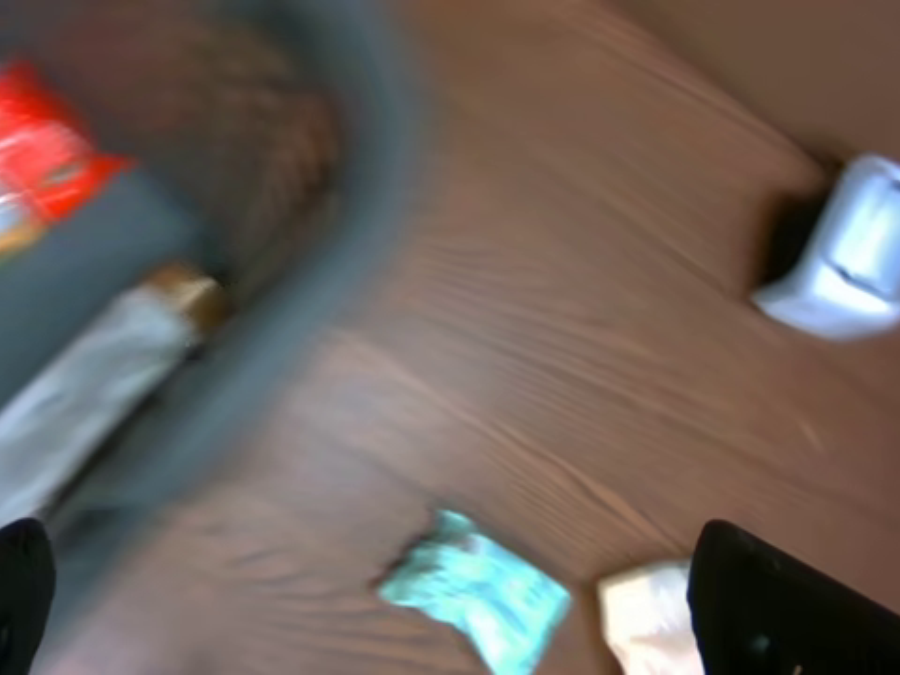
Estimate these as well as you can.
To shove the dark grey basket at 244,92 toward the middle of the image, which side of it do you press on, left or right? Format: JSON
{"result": "left"}
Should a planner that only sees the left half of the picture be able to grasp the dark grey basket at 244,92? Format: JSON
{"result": "yes"}
